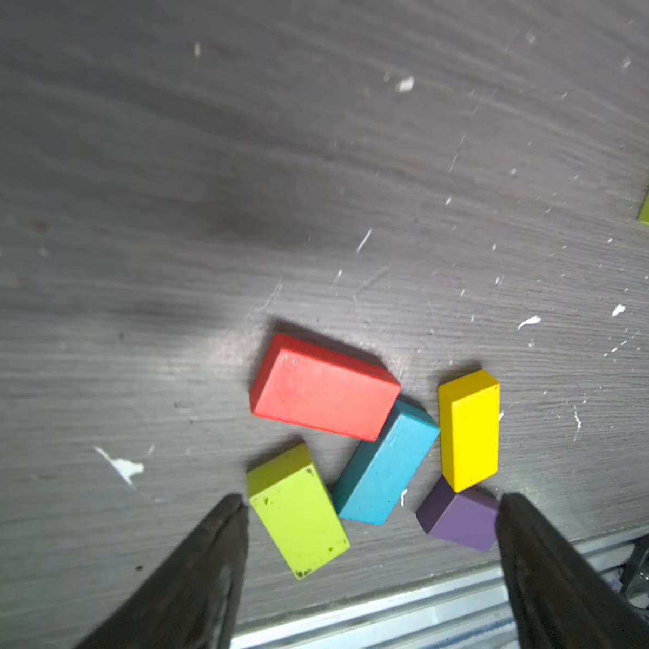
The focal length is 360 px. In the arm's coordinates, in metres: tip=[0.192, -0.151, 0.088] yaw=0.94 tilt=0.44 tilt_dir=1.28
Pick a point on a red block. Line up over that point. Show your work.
Red block: at (315, 388)
Spot straight below the gripper: (305, 397)
Error right in the image: about 0.004 m
Error up in the image: about 0.003 m
Image right, in the arm's axes = (cos(yaw), sin(yaw)) = (cos(0.94), sin(0.94)) = (0.590, 0.808)
Image up, in the arm's axes = (-sin(yaw), cos(yaw)) = (-0.808, 0.590)
Move = error right * image right + error up * image up = 0.004 * (0.590, 0.808) + 0.003 * (-0.808, 0.590) = (0.000, 0.005) m
Target = tip + move = (0.192, -0.151) + (0.000, 0.005) = (0.192, -0.146) m
Distance to move = sqrt(0.000^2 + 0.005^2) = 0.005 m
Lined up to begin with (within 0.02 m)? 0.005 < 0.02, so yes
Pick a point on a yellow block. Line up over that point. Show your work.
Yellow block: at (470, 397)
Spot straight below the gripper: (305, 397)
Error right in the image: about 0.084 m
Error up in the image: about -0.019 m
Image right, in the arm's axes = (cos(yaw), sin(yaw)) = (cos(0.94), sin(0.94)) = (0.590, 0.808)
Image up, in the arm's axes = (-sin(yaw), cos(yaw)) = (-0.808, 0.590)
Move = error right * image right + error up * image up = 0.084 * (0.590, 0.808) + (-0.019) * (-0.808, 0.590) = (0.065, 0.057) m
Target = tip + move = (0.192, -0.151) + (0.065, 0.057) = (0.257, -0.094) m
Distance to move = sqrt(0.065^2 + 0.057^2) = 0.086 m
Lined up to begin with (within 0.02 m)? 0.086 >= 0.02, so no
